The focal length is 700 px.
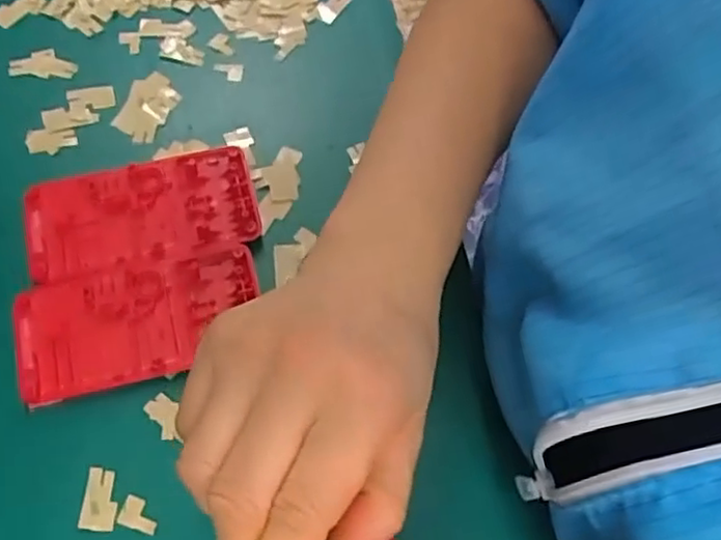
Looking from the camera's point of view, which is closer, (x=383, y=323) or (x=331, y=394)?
(x=331, y=394)

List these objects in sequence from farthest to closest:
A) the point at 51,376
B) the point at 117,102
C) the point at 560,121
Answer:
the point at 117,102
the point at 51,376
the point at 560,121

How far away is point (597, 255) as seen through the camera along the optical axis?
0.816 feet

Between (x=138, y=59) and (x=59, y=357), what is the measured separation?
20.0 cm

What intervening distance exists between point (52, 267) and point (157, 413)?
0.096 metres

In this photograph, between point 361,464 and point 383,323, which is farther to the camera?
point 383,323

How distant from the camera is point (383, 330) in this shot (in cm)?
22.4

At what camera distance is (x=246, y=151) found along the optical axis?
405mm

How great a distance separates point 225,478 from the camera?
0.199 metres

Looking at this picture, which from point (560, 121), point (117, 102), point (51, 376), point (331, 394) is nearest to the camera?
point (331, 394)

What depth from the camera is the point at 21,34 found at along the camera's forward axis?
427 millimetres

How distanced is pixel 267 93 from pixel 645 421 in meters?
0.299

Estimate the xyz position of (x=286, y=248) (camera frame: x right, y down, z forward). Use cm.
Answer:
(-4.1, -1.2, 37.8)

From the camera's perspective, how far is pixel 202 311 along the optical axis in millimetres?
351

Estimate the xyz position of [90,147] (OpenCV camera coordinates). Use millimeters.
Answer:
(-158, -71, 400)

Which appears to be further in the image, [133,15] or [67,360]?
[133,15]

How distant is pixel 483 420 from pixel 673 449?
133 mm

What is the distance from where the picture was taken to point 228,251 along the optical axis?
0.364 metres

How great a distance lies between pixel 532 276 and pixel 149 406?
0.187 m

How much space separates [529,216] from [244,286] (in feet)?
0.470

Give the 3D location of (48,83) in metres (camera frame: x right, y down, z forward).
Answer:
(-0.190, -0.113, 0.415)

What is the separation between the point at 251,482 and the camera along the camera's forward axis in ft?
0.645

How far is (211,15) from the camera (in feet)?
1.480
